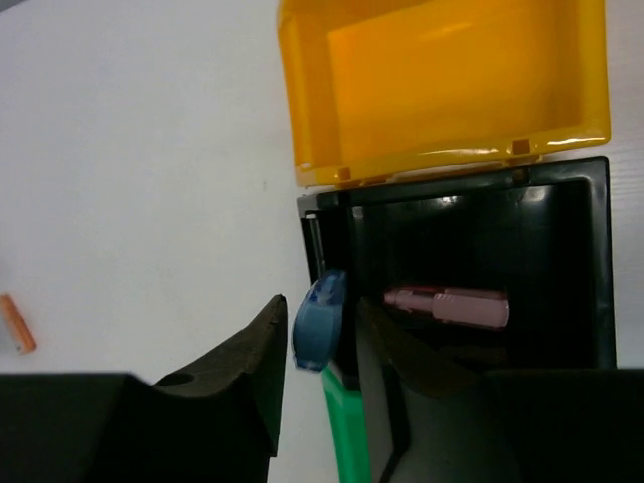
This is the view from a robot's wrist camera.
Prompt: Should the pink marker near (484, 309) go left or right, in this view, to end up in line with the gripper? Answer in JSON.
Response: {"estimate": "left"}

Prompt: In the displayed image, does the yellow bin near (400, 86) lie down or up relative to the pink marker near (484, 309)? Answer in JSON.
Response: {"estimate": "up"}

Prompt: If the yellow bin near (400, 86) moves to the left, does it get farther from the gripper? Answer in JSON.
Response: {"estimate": false}

